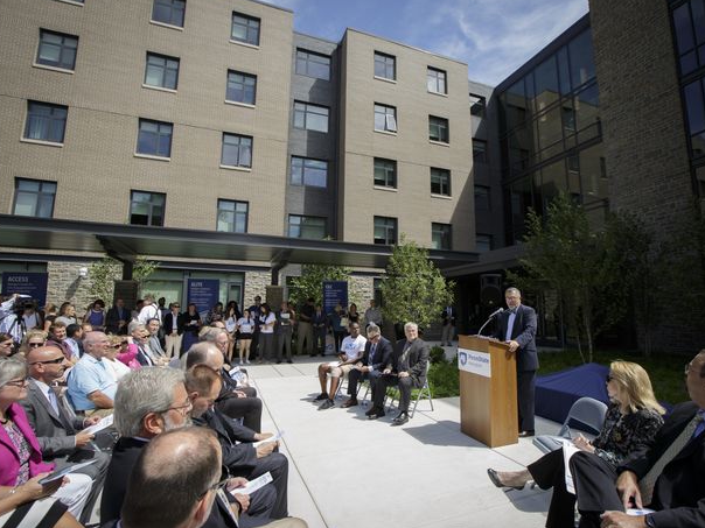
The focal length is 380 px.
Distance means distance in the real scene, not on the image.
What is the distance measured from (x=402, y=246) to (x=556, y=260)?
5790 millimetres

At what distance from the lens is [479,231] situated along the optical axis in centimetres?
2351

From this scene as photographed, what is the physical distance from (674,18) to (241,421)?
696 inches

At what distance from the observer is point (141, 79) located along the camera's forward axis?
61.1 ft

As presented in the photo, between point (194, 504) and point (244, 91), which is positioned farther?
point (244, 91)

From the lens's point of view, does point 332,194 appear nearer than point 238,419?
No

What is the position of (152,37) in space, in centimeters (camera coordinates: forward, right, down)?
(1911, -987, -1123)

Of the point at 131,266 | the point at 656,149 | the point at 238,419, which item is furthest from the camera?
the point at 131,266

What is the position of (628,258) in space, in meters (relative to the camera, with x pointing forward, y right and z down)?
(11.54, 8.85, -0.19)

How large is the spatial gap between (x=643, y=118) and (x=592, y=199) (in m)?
3.54

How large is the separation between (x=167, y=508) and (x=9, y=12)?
24598mm

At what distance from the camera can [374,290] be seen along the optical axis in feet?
69.2

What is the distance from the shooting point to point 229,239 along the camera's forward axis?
12.3m

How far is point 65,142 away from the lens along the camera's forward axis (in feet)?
56.6

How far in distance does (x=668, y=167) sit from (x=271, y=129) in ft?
57.6

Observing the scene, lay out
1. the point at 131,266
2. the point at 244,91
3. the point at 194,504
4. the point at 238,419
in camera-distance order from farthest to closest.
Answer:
the point at 244,91 > the point at 131,266 > the point at 238,419 > the point at 194,504

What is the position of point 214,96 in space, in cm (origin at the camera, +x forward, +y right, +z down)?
(1972, -708, -867)

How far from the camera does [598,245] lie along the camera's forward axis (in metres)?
10.9

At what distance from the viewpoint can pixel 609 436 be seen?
2939 millimetres

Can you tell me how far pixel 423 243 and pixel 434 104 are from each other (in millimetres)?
9202

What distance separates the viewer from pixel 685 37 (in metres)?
11.8

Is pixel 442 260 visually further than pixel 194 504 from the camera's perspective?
Yes

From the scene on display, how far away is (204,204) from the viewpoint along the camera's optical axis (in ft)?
61.6
